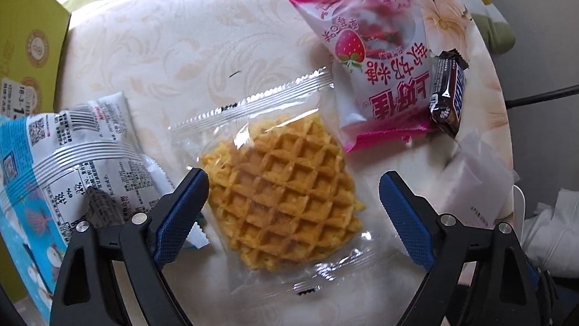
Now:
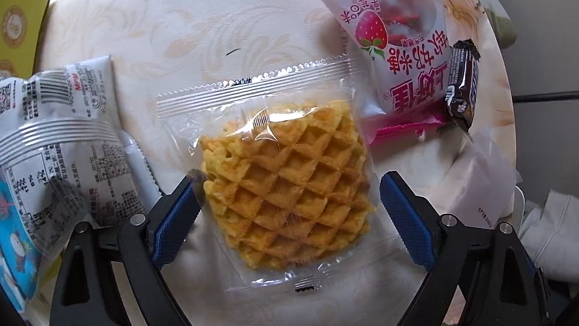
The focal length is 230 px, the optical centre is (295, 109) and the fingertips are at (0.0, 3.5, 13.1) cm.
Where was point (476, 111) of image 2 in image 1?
[464, 116]
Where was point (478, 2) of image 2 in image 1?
[465, 11]
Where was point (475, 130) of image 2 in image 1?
[465, 134]
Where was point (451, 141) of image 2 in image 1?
[441, 146]
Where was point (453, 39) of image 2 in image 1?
[438, 49]
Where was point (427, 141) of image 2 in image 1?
[415, 146]
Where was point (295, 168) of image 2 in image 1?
[277, 171]
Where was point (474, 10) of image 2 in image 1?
[461, 18]
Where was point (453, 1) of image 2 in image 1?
[439, 12]
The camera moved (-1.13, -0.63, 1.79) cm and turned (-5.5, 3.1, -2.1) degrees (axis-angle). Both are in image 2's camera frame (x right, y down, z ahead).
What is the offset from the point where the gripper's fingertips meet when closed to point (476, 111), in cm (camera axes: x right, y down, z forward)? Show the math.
Same point in image 1: (464, 116)
Lens distortion: too large to triangulate
Estimated depth ≈ 14.9 cm
Right of the camera ≈ 15.3 cm
Down from the camera ≈ 0.2 cm
Offset = (right, down, depth) - fingertips = (15.3, 0.2, 14.9) - (0.0, 3.5, 13.1) = (15.3, -3.3, 1.8) cm
Between the fingers? no
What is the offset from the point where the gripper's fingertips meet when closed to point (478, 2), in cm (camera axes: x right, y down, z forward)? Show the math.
Same point in image 1: (465, 11)
Lens distortion: too large to triangulate
Estimated depth ≈ 15.7 cm
Right of the camera ≈ 18.5 cm
Down from the camera ≈ -10.8 cm
Offset = (right, down, depth) - fingertips = (18.5, -10.8, 15.7) - (0.0, 3.5, 13.1) = (18.5, -14.3, 2.6) cm
Between the fingers? no
